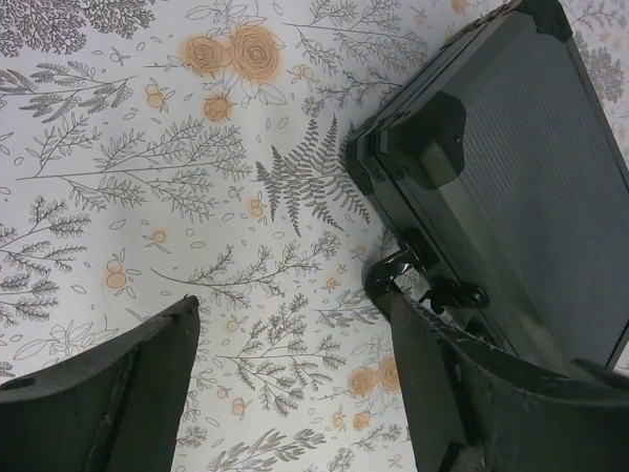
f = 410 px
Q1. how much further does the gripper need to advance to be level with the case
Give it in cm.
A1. 17 centimeters

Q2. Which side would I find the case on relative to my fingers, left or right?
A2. right

